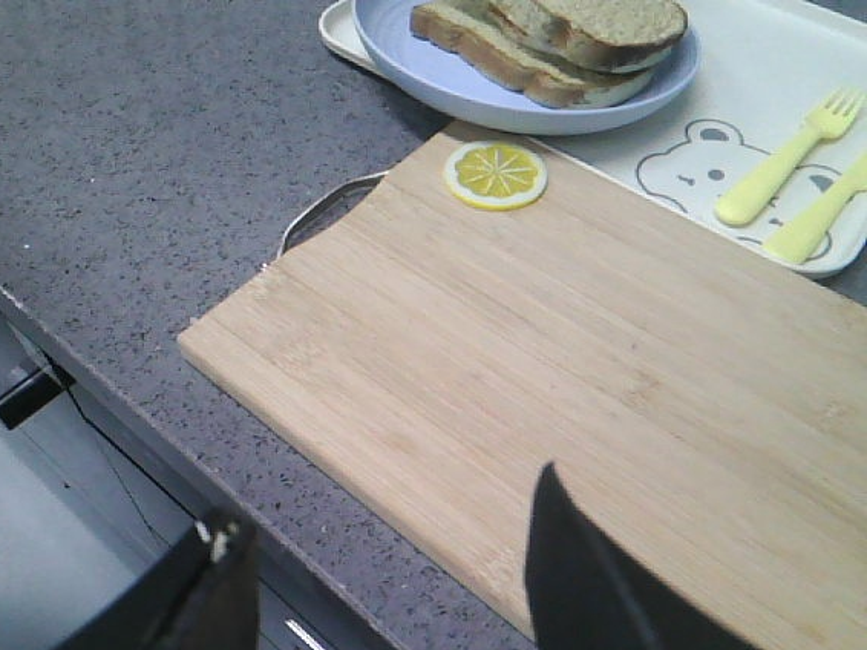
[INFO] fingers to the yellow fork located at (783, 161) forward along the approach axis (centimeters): 36.6
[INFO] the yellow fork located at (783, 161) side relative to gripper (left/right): right
